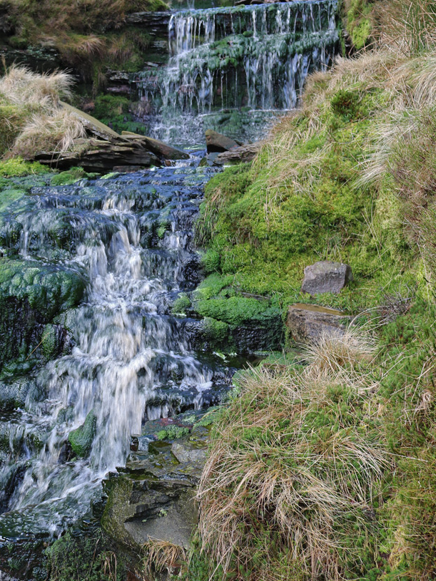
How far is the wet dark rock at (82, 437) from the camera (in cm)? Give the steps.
Opposite edges: (91, 410), (78, 456)
Physical span ≈ 32.5 cm
Apparent span = sqrt((91 - 78)^2 + (456 - 410)^2) = 48 px
Focal length ≈ 520 px
Distance = focal length * physical span / apparent span = 520 * 32.5 / 48 = 352.1 cm
